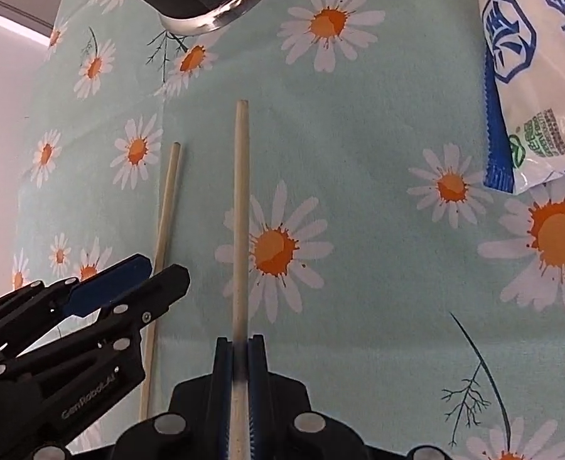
**Question:** distance camera pixel <155, 74>
Tell me briefly.
**Answer:** Pixel <155, 74> lies at roughly 264 millimeters from the camera.

**Question:** So how far away from us is pixel <413, 19> in this picture? Tell me briefly.
**Answer:** From the viewpoint of this photo, pixel <413, 19> is 176 millimeters away.

**Question:** So which is further, pixel <368, 22> or pixel <434, 168>? Tell me briefly.
**Answer:** Comparing pixel <368, 22> with pixel <434, 168>, the object at greater depth is pixel <368, 22>.

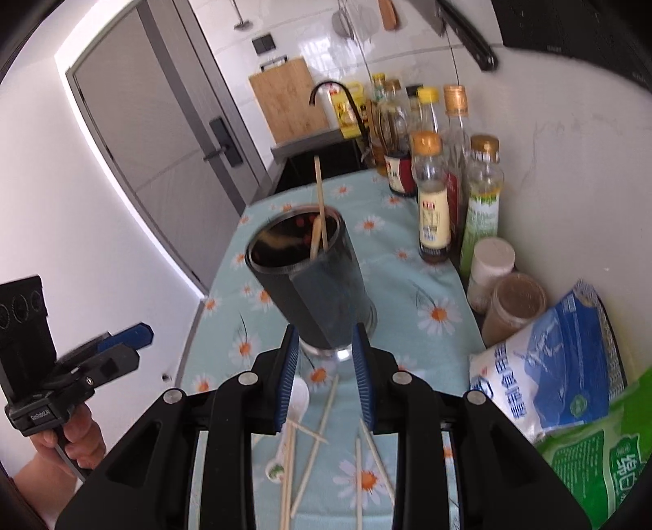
**Question:** distance camera pixel <446, 199>
Tell me briefly.
**Answer:** Pixel <446, 199> lies at roughly 298 millimeters from the camera.

**Question:** So how far away from us is pixel <500, 313> in this picture? Tell me briefly.
**Answer:** From the viewpoint of this photo, pixel <500, 313> is 204 millimeters away.

**Question:** So which is further, pixel <494, 159> or pixel <486, 339>? Tell me briefly.
**Answer:** Comparing pixel <494, 159> with pixel <486, 339>, the object at greater depth is pixel <486, 339>.

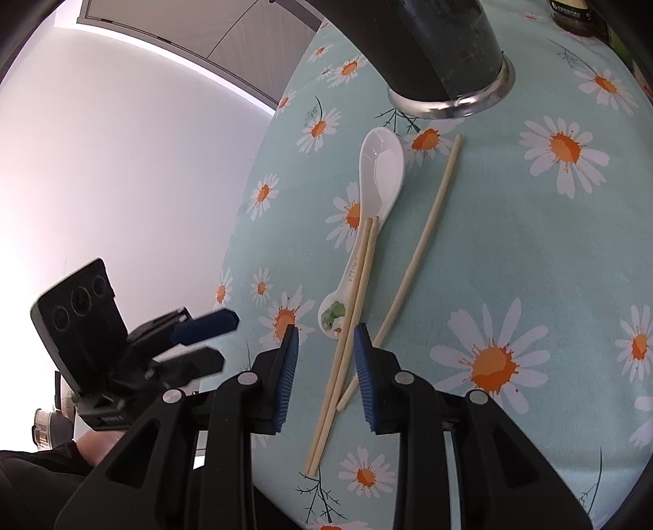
**Question:** distance camera pixel <308, 278>
Tell me briefly.
**Answer:** Pixel <308, 278> lies at roughly 197 millimeters from the camera.

**Question:** So how far away from us is pixel <140, 366> in this picture? Tell me briefly.
**Answer:** From the viewpoint of this photo, pixel <140, 366> is 166 millimeters away.

**Question:** So which is further, pixel <366, 127> or pixel <169, 266>? Tell me briefly.
**Answer:** Comparing pixel <366, 127> with pixel <169, 266>, the object at greater depth is pixel <169, 266>.

